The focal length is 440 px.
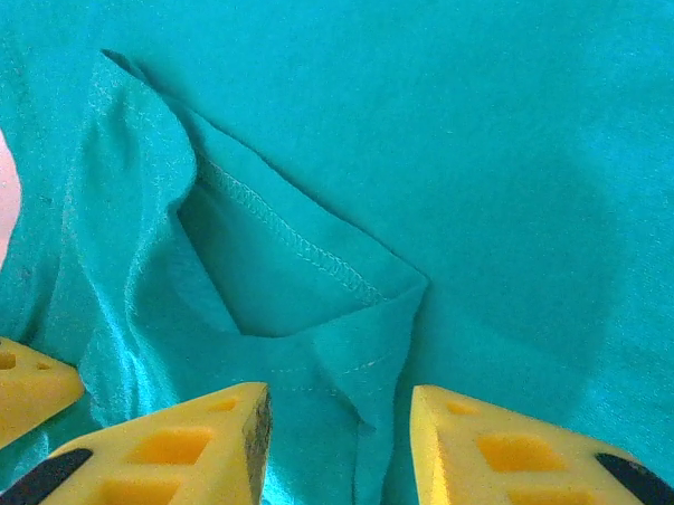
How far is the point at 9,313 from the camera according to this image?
0.200 meters

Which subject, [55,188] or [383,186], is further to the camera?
[55,188]

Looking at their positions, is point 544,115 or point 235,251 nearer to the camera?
point 544,115

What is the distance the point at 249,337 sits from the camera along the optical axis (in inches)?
5.67

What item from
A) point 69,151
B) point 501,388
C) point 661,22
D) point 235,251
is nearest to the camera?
point 661,22

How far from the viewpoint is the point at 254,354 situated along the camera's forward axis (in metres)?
0.142

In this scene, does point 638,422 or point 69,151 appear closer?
point 638,422

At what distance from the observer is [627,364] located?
9.8 cm

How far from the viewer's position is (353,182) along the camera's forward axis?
0.122m

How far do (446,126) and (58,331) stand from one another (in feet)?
0.580

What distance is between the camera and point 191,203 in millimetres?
151

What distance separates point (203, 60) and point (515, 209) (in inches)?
4.25

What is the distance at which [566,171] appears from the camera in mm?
98

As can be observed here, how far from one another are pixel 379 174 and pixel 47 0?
0.160 m

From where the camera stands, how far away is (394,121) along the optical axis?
114mm

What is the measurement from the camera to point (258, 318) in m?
0.145

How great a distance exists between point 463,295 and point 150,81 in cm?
12.9

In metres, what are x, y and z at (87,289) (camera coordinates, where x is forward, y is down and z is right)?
(0.175, 0.015, -0.100)

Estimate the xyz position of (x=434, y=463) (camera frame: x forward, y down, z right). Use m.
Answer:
(0.075, 0.036, 0.017)

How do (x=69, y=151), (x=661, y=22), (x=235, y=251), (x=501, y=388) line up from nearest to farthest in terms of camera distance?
1. (x=661, y=22)
2. (x=501, y=388)
3. (x=235, y=251)
4. (x=69, y=151)

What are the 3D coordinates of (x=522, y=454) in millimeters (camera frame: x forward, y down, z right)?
(72, 33, 30)

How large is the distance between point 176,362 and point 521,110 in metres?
0.126
